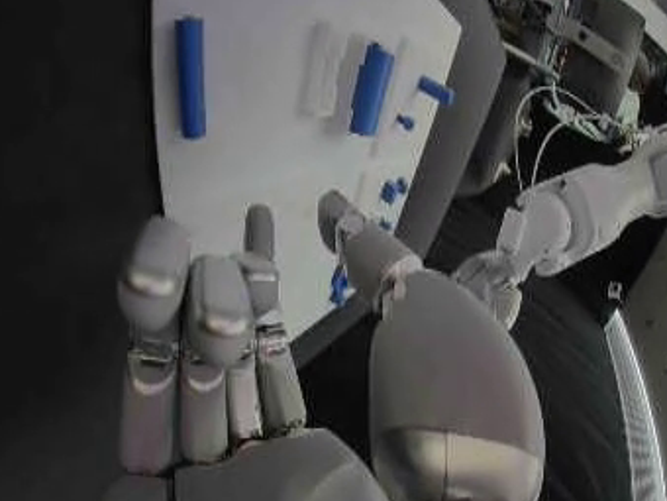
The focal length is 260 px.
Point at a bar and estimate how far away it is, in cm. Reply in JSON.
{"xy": [191, 75], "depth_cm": 10.6}
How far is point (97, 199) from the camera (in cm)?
11.8
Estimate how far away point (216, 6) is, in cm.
10.6
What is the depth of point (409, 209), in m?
0.49
